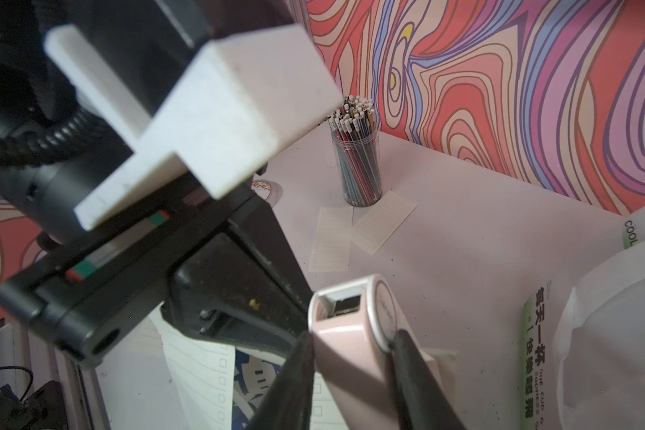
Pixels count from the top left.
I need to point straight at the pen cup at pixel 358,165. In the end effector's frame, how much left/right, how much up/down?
0.2 cm left; 7.6 cm down
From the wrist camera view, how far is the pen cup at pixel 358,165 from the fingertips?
39.1 cm
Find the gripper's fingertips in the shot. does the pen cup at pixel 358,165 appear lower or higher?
higher
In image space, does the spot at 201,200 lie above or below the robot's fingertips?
above
